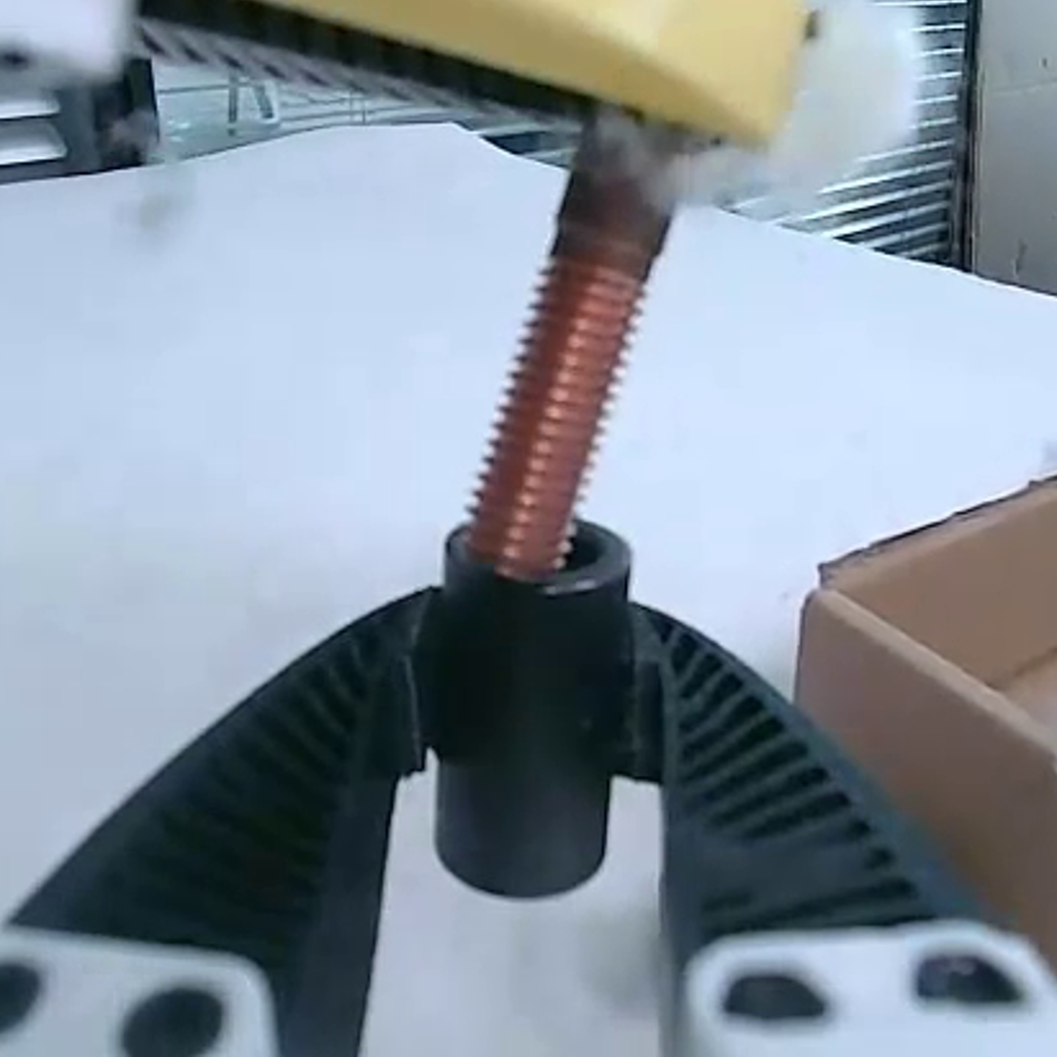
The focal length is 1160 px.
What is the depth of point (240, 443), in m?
0.314
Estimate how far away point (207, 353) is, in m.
0.372
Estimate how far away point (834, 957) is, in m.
0.075
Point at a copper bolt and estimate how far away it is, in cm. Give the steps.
Position in the image: (613, 227)
Opposite edges: (504, 571), (629, 169)
Size in pixels = √((629 − 504)² + (571 − 169)²) = 421 px
Actual size ≈ 3.7 cm
Distance from the camera = focal length × actual size ÷ size in pixels = 1160 × 3.7 ÷ 421 = 10.2 cm
